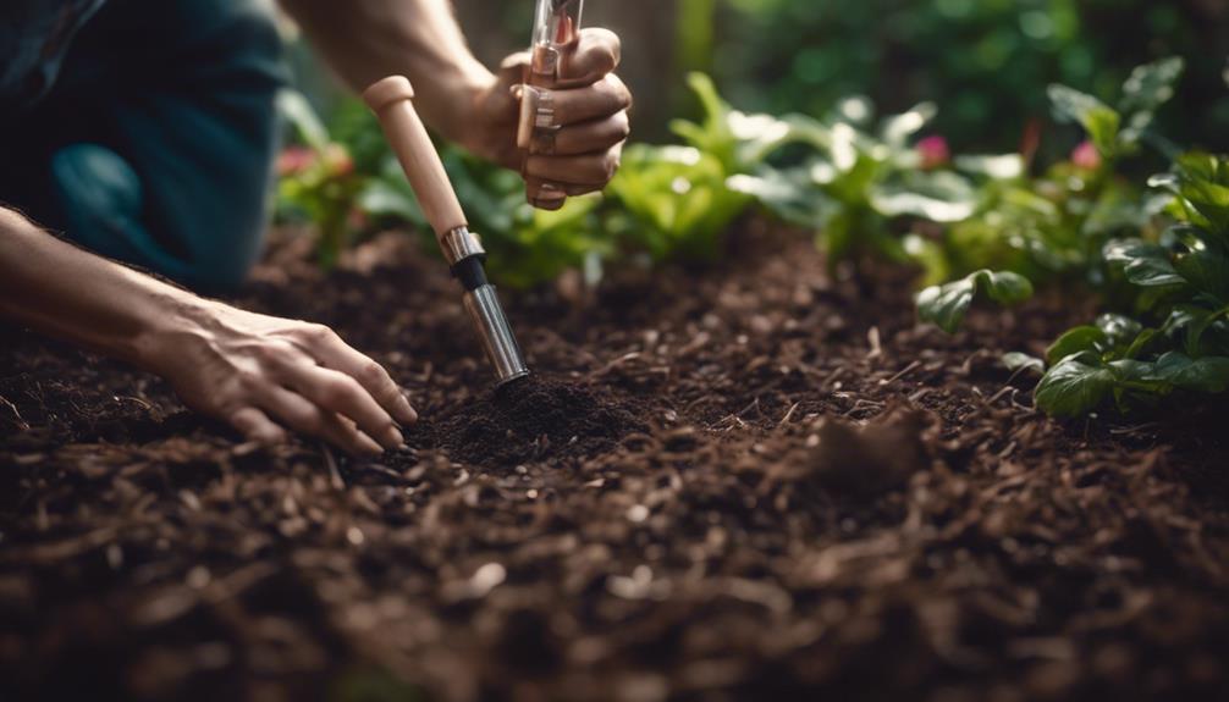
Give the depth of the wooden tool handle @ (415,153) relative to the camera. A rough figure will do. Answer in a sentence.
That's 841 mm.
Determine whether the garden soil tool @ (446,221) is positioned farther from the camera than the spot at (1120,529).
yes
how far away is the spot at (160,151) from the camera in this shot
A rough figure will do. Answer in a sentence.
The camera is 1139 mm from the spot at (160,151).
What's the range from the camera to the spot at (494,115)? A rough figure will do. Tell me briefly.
About 957 mm from the camera.
